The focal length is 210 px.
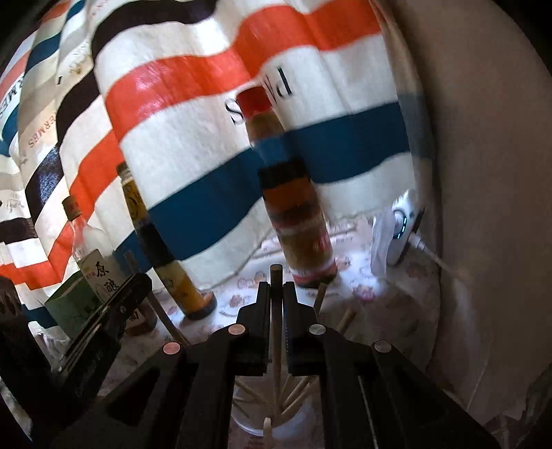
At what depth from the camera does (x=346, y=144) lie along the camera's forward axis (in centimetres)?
18.6

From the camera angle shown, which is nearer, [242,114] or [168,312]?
[242,114]

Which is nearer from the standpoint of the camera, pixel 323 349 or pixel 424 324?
pixel 323 349

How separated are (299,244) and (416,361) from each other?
319 mm

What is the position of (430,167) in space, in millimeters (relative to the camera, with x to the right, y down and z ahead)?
(155, -66, 164)

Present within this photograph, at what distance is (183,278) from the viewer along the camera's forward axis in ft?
0.85

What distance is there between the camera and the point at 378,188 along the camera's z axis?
0.21 meters

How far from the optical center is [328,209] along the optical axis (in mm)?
228

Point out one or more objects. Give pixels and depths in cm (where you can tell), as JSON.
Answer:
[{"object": "white cup", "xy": [304, 416]}, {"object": "red-capped bottle", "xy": [293, 207], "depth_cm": 23.7}]

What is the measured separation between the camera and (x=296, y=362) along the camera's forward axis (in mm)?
65

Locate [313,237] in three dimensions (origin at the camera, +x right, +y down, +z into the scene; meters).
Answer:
(0.044, 0.005, 0.243)

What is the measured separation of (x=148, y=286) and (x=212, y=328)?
0.462 ft

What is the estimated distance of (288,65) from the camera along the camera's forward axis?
0.15 metres

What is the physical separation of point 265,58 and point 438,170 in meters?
0.21

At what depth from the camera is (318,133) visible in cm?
18.4

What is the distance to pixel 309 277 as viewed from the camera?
262mm

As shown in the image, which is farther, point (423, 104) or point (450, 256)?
point (450, 256)

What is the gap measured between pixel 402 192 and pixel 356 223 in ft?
0.29
